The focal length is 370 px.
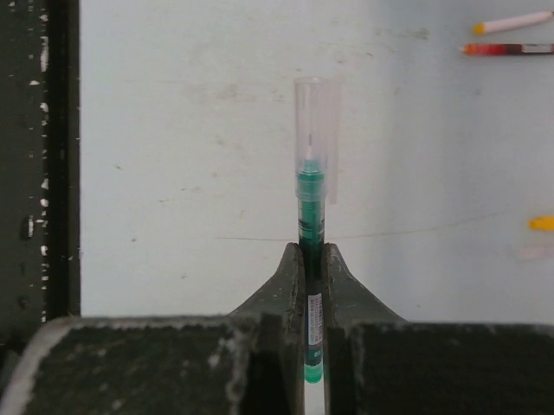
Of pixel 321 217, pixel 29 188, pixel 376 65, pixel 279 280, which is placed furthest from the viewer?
pixel 376 65

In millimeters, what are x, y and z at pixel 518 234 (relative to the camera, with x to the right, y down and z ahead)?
(219, 25, 316)

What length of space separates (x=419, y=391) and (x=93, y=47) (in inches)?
12.56

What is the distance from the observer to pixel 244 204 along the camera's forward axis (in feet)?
0.961

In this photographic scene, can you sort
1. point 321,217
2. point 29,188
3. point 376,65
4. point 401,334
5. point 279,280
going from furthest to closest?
point 376,65
point 29,188
point 321,217
point 279,280
point 401,334

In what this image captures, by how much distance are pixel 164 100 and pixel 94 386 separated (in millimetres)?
279

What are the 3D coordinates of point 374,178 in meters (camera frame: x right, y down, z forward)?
(0.081, -0.024, 0.303)

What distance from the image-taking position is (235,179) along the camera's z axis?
0.292 meters

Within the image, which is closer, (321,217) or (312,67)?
(321,217)

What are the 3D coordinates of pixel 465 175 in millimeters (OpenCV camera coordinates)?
(165, -28, 311)

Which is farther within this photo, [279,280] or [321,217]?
[321,217]

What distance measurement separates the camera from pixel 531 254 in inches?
12.52

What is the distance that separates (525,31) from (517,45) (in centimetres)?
2.4

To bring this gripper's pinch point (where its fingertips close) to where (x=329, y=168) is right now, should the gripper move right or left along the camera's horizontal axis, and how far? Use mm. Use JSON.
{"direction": "right", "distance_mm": 28}

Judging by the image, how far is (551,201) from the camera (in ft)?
1.050

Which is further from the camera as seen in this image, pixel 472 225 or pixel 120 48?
pixel 472 225

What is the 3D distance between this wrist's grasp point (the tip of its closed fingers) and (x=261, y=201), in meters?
0.150

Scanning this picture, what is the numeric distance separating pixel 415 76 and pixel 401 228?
0.131m

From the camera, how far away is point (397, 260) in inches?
12.02

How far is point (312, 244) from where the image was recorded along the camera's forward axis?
136 millimetres

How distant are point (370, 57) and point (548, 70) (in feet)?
0.574

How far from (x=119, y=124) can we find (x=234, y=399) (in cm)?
27.7

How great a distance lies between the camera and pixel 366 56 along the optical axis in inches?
11.91

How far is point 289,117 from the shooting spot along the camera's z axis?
0.972 ft

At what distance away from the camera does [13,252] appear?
0.275 meters

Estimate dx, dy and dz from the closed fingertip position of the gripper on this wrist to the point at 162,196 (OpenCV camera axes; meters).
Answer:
(-0.099, -0.026, 0.139)

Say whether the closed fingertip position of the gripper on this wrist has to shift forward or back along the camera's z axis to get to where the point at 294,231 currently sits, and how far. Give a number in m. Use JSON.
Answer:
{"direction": "forward", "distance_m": 0.148}
